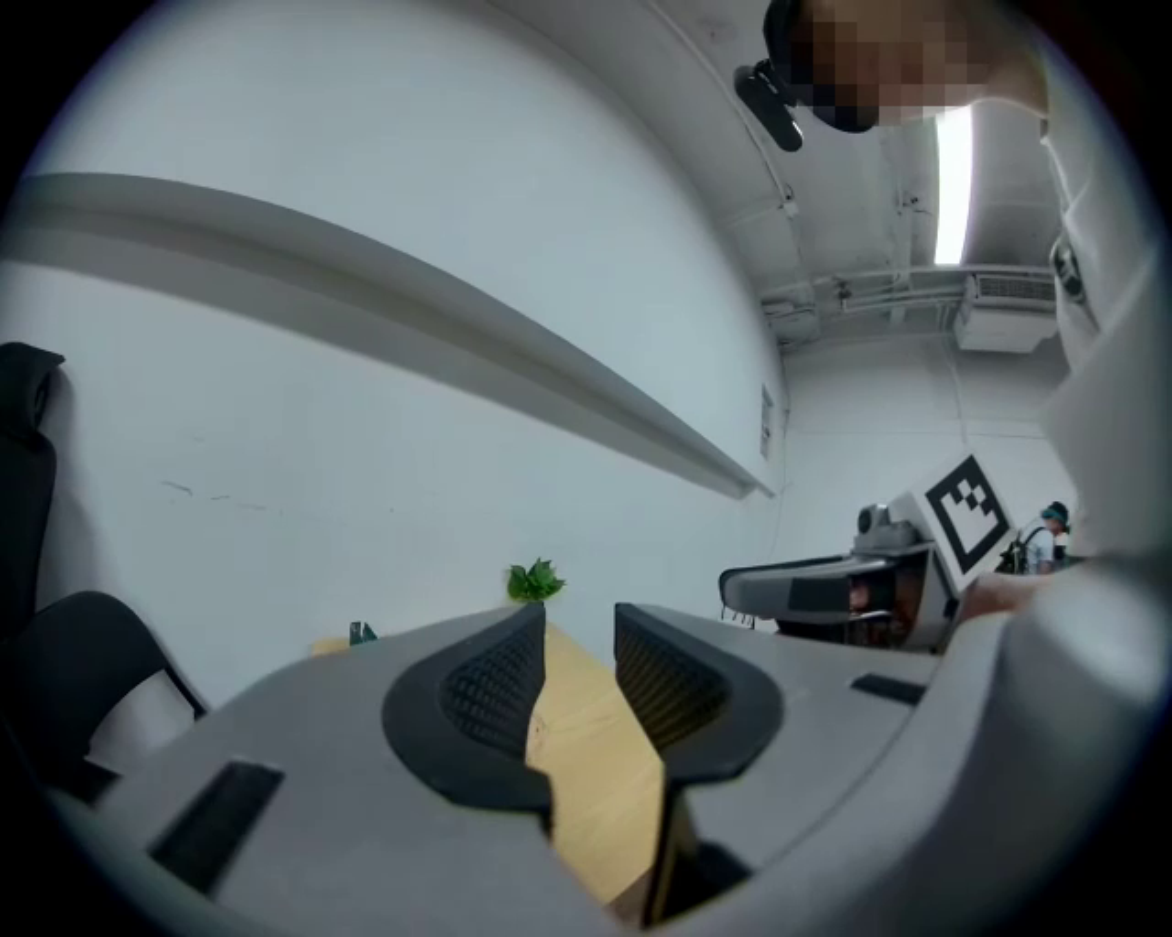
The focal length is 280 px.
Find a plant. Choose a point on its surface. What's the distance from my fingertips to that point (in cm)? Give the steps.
Where the fingertips would meet: at (606, 595), depth ≈ 11.0 cm
Plant: at (535, 584), depth ≈ 75.0 cm
Ahead = object depth - fingertip depth = 75.0 - 11.0 = 64.0 cm
Right of the fingertips ≈ -15.7 cm
Down from the fingertips ≈ 28.1 cm
Total distance = √(ahead² + right² + down²) = √(64.0² + (-15.7)² + 28.1²) = 71.6 cm
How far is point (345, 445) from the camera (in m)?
0.463
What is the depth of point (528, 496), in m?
0.771
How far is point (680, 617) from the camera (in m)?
0.095
